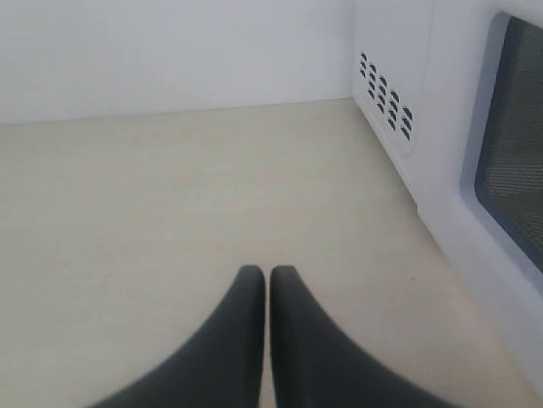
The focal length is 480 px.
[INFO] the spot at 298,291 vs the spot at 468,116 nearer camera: The spot at 298,291
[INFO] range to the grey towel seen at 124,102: No grey towel in this image
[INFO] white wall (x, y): 157,40
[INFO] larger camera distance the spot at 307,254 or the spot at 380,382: The spot at 307,254
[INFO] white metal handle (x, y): Not in frame
